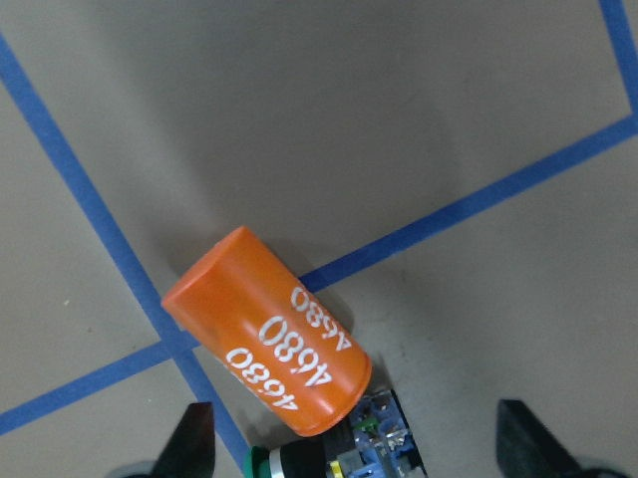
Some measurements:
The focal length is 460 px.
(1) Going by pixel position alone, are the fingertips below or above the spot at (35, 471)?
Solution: In the photo, the fingertips are above the spot at (35, 471).
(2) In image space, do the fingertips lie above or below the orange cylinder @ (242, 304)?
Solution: In the picture, the fingertips are below the orange cylinder @ (242, 304).
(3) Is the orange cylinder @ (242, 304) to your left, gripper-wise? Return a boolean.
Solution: True
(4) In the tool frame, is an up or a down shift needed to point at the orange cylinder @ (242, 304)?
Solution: Move up.
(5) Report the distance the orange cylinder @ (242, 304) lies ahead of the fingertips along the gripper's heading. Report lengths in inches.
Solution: 0.4 in in the pointing direction.
